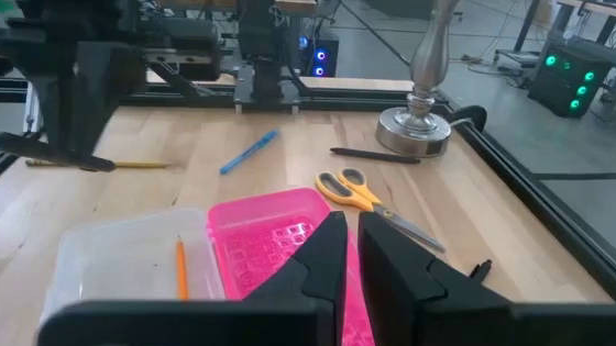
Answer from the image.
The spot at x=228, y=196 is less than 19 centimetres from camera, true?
no
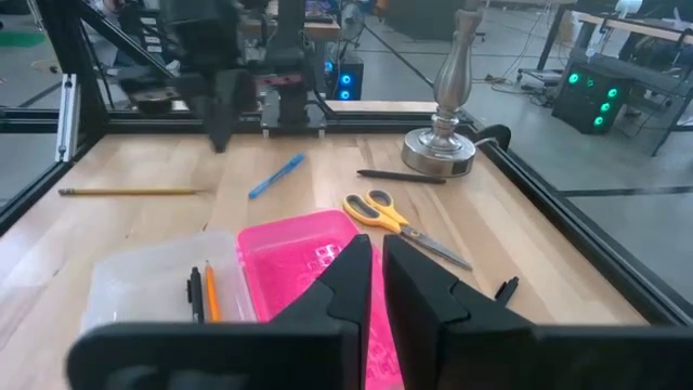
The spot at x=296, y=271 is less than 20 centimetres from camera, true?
no
